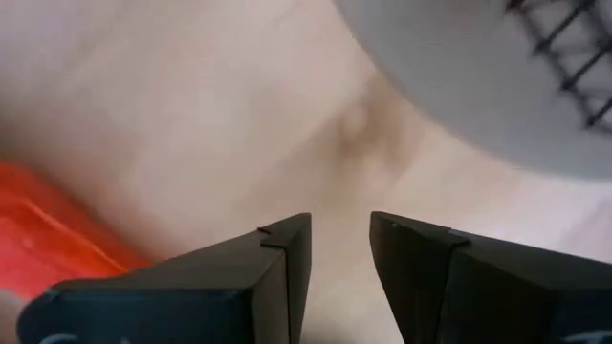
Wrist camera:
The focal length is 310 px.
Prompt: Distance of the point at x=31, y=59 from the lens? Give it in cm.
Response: about 13.1 cm

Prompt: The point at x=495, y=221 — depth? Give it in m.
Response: about 0.207 m

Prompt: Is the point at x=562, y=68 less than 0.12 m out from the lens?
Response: no

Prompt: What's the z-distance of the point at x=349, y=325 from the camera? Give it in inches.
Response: about 7.9 in

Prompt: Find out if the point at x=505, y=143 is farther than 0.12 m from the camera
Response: yes

